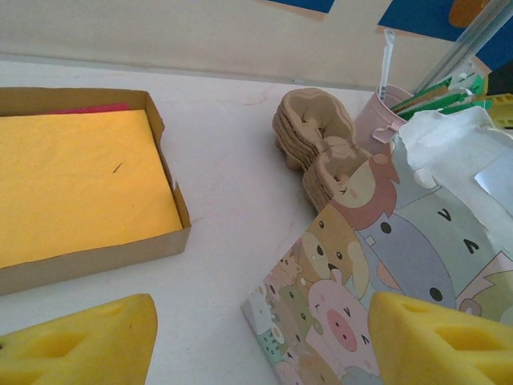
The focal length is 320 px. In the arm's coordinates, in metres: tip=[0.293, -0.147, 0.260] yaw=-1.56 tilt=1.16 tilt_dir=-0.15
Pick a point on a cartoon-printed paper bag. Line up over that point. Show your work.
Cartoon-printed paper bag: at (397, 232)
Spot straight below the gripper: below the image
Error right in the image ≈ 0.074 m
Error up in the image ≈ 0.047 m
Image right, in the arm's axes = (cos(yaw), sin(yaw)) = (cos(-1.56), sin(-1.56)) = (0.011, -1.000)
Image up, in the arm's axes = (-sin(yaw), cos(yaw)) = (1.000, 0.011)
Move = error right * image right + error up * image up = 0.074 * (0.011, -1.000) + 0.047 * (1.000, 0.011) = (0.048, -0.073) m
New position = tip + move = (0.293, -0.147) + (0.048, -0.073) = (0.341, -0.220) m
Length of the move = sqrt(0.048^2 + (-0.073)^2) = 0.087 m
Lined up before moving (within 0.02 m)? 0.087 >= 0.02, so no
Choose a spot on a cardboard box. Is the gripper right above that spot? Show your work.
Cardboard box: at (18, 102)
Spot straight below the gripper: below the image
Error right in the image ≈ -0.214 m
Error up in the image ≈ 0.264 m
Image right, in the arm's axes = (cos(yaw), sin(yaw)) = (cos(-1.56), sin(-1.56)) = (0.011, -1.000)
Image up, in the arm's axes = (-sin(yaw), cos(yaw)) = (1.000, 0.011)
Move = error right * image right + error up * image up = -0.214 * (0.011, -1.000) + 0.264 * (1.000, 0.011) = (0.262, 0.217) m
New position = tip + move = (0.293, -0.147) + (0.262, 0.217) = (0.555, 0.070) m
Length of the move = sqrt(0.262^2 + 0.217^2) = 0.340 m
Lined up (within 0.02 m)? 0.340 >= 0.02, so no
